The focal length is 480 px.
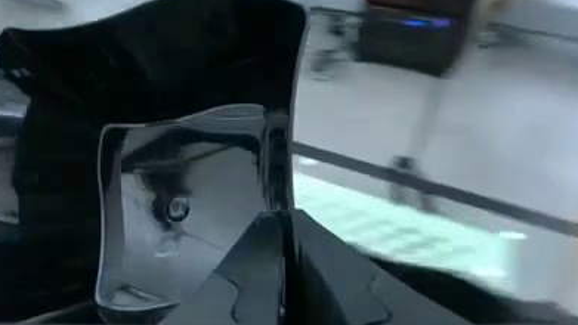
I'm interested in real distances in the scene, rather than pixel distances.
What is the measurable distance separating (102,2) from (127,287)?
10.180ft

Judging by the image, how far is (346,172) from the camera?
1.803m

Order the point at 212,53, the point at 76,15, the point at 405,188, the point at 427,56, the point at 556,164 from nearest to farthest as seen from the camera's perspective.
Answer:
the point at 212,53, the point at 405,188, the point at 556,164, the point at 427,56, the point at 76,15

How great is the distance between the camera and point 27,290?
13.4 cm

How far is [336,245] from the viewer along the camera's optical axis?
88 millimetres

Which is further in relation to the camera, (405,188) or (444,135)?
(444,135)

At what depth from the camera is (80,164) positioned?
0.485 ft

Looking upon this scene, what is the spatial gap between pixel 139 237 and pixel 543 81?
2.555 meters

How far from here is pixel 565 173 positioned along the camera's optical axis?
6.178 feet

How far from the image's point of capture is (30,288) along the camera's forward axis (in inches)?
5.28

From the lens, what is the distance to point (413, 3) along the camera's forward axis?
87.41 inches

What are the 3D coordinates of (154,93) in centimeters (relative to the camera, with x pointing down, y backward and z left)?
(-2.1, -14.5, 4.2)

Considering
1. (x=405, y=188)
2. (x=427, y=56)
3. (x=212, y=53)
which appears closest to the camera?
(x=212, y=53)

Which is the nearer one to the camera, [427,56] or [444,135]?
[444,135]

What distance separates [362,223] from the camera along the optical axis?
302mm

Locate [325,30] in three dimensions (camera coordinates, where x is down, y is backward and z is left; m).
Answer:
(-0.732, -2.675, -0.196)

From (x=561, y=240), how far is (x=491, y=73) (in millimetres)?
1023

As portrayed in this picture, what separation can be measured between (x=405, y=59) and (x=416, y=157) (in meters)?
0.670

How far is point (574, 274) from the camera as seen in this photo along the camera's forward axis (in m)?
1.536

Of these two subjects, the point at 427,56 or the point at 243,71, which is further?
the point at 427,56

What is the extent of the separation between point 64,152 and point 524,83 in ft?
8.208

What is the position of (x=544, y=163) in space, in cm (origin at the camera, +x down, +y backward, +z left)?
(0.1, -192.0, -94.7)

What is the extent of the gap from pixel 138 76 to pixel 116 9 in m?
2.961
